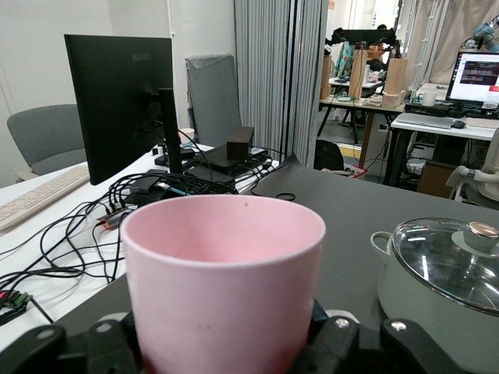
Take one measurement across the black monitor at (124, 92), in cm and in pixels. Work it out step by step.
Physical span ≈ 31.3 cm
Opposite edges: (117, 37), (133, 160)
Span in the image = √((133 - 117)² + (160 - 37)²) = 124 px
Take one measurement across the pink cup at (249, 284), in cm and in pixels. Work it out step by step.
Physical span ≈ 6.0 cm
Opposite edges: (129, 284), (316, 284)
Span in the image = 316 - 129 = 187 px
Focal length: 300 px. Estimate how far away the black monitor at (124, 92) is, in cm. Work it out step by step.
Distance = focal length · physical span / span in the image = 300 · 31.3 / 124 = 75.7 cm
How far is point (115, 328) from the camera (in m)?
0.110
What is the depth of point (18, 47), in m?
1.810
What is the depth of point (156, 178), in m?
0.934
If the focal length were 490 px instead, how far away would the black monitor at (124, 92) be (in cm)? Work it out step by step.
Distance = focal length · physical span / span in the image = 490 · 31.3 / 124 = 123.7 cm
